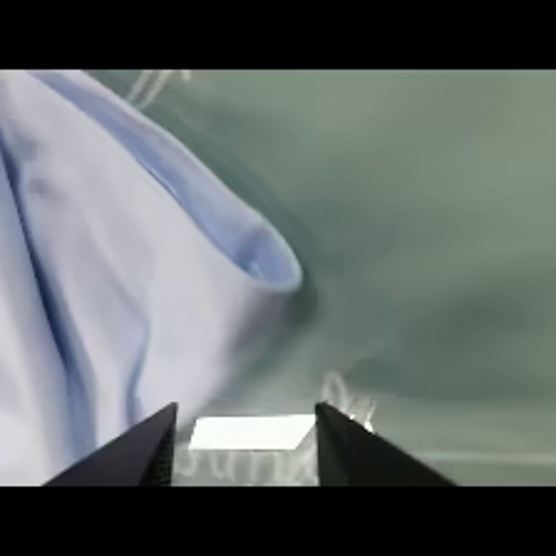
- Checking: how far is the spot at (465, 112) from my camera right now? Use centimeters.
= 12.9
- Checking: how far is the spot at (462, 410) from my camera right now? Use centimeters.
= 16.1
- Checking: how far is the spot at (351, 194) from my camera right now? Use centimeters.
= 15.2
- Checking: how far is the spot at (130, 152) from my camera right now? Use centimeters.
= 18.5
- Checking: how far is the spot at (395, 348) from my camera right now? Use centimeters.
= 16.5
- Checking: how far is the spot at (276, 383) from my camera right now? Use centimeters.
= 19.7
